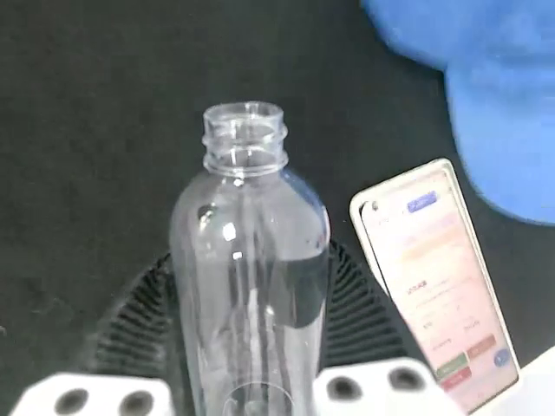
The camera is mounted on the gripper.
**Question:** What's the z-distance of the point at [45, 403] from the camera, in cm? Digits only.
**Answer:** 7.4

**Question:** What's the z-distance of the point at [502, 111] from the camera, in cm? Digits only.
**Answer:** 24.5

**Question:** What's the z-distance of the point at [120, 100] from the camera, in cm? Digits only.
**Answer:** 19.9

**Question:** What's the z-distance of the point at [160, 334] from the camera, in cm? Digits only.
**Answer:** 9.6

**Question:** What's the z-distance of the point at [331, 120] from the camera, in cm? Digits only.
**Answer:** 23.1

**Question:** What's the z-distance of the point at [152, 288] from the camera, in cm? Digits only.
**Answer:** 10.9

